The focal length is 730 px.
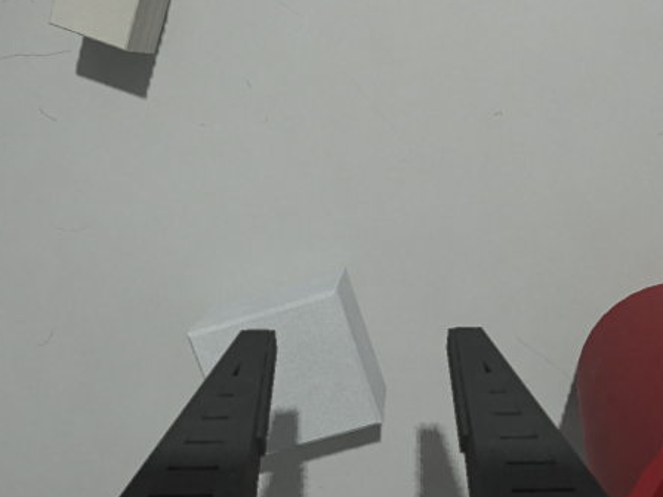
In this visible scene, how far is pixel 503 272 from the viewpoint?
178 millimetres

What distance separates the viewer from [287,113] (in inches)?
6.92

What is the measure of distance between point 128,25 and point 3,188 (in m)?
0.059

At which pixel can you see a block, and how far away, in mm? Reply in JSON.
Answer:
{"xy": [311, 357], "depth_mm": 166}

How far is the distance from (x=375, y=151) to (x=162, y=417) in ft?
0.296

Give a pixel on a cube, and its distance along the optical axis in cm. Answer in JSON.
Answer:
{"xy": [110, 0], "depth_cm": 15.8}

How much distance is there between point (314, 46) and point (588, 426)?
0.340 feet

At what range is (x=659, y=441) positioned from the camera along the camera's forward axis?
0.106m

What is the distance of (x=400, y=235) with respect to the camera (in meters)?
0.179

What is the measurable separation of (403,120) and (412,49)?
17 millimetres

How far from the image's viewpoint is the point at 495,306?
0.180m

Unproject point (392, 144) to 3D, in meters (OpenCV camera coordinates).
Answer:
(0.015, -0.025, 0.174)

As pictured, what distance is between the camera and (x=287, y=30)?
172 millimetres

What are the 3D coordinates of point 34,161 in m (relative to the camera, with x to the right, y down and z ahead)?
(-0.073, -0.022, 0.187)

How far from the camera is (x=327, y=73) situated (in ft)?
0.566

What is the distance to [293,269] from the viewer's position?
0.185 meters
